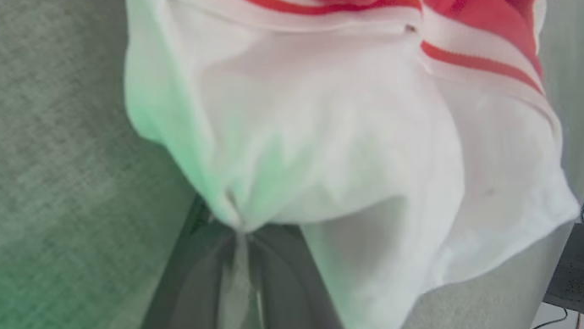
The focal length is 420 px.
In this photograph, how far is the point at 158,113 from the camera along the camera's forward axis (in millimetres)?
79

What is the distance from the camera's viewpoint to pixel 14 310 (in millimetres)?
77

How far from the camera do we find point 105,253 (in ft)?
0.29

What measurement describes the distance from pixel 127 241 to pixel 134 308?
0.01 m

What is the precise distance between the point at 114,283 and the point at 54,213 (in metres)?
0.02

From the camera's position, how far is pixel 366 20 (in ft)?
0.30

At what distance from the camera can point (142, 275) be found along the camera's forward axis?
94 millimetres

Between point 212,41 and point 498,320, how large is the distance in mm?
240

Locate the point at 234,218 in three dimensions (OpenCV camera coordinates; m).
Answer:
(-0.011, 0.010, 0.078)

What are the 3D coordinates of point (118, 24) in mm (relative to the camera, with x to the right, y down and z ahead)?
(-37, -30, 82)

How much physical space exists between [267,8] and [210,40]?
0.01 metres

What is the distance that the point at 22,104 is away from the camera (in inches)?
2.86

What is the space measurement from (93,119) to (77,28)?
19mm

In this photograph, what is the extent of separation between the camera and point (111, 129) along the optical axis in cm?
8.5

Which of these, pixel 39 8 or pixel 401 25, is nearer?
pixel 39 8

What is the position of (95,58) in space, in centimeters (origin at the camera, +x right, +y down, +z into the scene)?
(-4.1, -2.2, 8.0)

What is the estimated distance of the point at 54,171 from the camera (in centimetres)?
7.8

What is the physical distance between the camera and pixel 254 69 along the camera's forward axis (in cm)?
7.9

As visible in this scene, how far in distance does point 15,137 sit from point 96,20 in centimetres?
2.8
